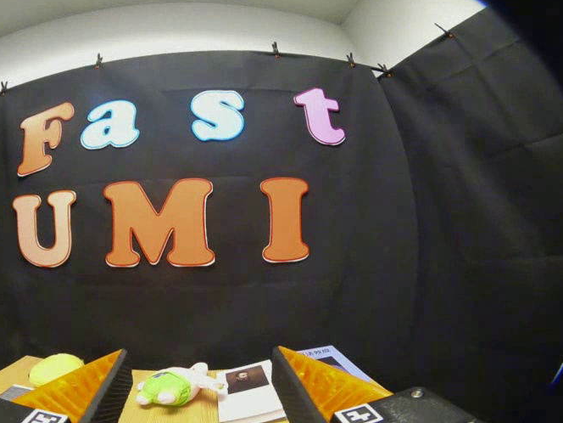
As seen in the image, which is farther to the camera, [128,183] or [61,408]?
[128,183]

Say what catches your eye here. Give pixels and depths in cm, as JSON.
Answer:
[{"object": "small plush toy", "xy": [175, 386], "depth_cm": 44.0}, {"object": "white booklet", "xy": [248, 399], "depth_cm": 47.0}, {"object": "black cloth wall", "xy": [203, 301], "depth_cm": 78.4}]

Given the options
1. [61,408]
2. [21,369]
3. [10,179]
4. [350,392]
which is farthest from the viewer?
[10,179]

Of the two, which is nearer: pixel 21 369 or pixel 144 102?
pixel 21 369

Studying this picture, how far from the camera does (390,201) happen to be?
0.96 meters

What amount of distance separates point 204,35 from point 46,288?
139.7 cm

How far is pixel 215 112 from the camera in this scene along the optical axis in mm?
900

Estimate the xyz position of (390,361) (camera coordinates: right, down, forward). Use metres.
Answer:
(0.467, 0.611, 0.859)

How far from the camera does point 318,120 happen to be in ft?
3.25

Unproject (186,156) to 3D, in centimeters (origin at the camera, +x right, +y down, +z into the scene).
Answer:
(-29.8, -20.8, 84.5)

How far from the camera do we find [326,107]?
3.327ft

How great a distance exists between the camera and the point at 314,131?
3.204 ft

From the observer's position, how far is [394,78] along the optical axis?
1070mm

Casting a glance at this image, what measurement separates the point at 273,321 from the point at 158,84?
1.05 m

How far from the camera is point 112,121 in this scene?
0.81 metres

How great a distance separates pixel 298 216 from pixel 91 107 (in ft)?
2.92

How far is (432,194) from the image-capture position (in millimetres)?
930

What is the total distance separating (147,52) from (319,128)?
2.705ft
